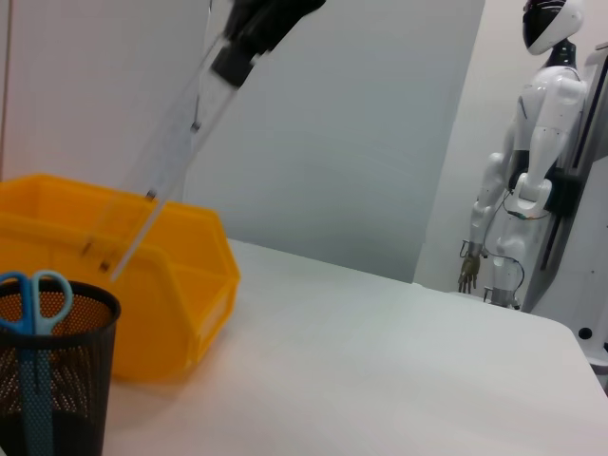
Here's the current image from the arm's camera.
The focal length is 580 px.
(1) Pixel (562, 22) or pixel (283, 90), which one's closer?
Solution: Pixel (283, 90) is closer to the camera.
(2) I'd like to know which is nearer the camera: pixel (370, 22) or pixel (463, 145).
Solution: Pixel (370, 22) sits closer.
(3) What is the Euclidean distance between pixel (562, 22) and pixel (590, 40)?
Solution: Around 52.7 cm.
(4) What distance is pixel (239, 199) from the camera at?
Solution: Depth: 93.8 cm.
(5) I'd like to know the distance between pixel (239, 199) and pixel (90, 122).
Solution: Looks like 33.1 cm.
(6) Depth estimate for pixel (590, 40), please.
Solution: Depth: 227.3 cm.
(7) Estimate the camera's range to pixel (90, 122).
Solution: Roughly 64.3 cm from the viewpoint.
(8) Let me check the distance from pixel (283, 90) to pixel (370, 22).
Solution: About 16.2 cm.
